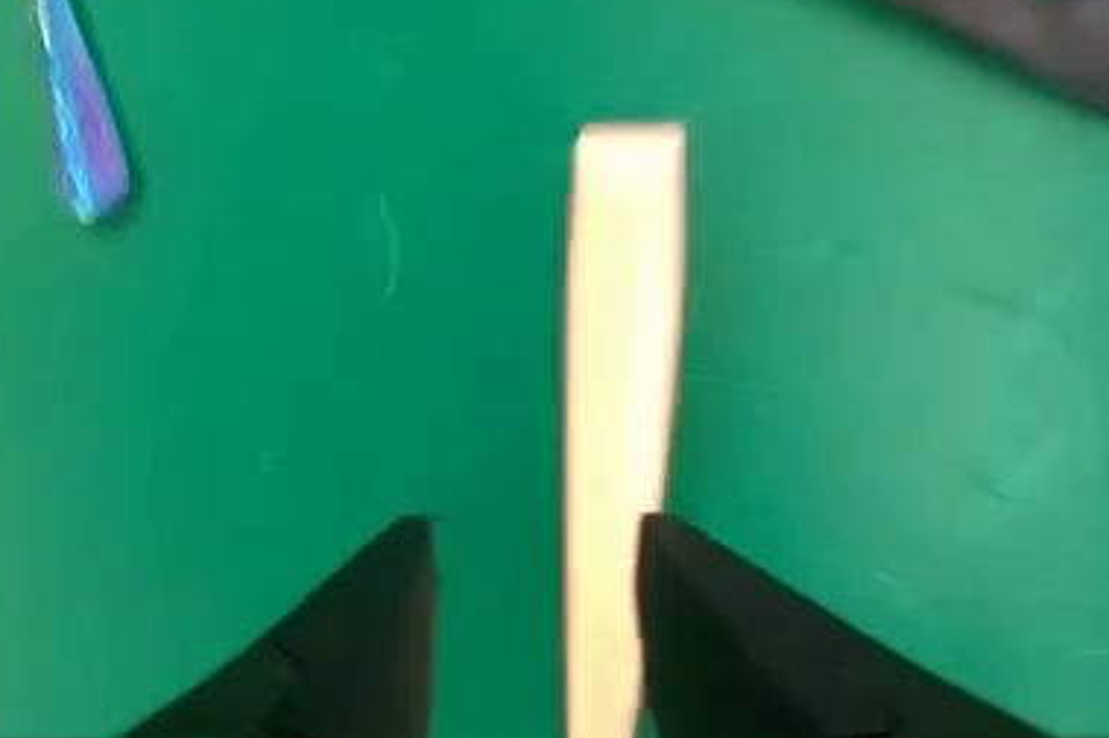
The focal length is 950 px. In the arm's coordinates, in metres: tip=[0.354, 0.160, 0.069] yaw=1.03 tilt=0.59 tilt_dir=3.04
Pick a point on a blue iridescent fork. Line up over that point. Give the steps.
Blue iridescent fork: at (86, 133)
Going straight down, the gripper lands at: (586, 558)
Offset right in the image ≈ -0.103 m
Offset up in the image ≈ 0.088 m
Image right, in the arm's axes = (cos(yaw), sin(yaw)) = (cos(1.03), sin(1.03)) = (0.515, 0.857)
Image up, in the arm's axes = (-sin(yaw), cos(yaw)) = (-0.857, 0.515)
Move = offset right × image right + offset up × image up = -0.103 × (0.515, 0.857) + 0.088 × (-0.857, 0.515) = (-0.128, -0.043) m
Goal = tip + move = (0.354, 0.160) + (-0.128, -0.043) = (0.226, 0.117) m
Distance to move = √((-0.128)² + (-0.043)²) = 0.135 m
Lined up to begin with (within 0.02 m)? 0.135 ≥ 0.02, so no
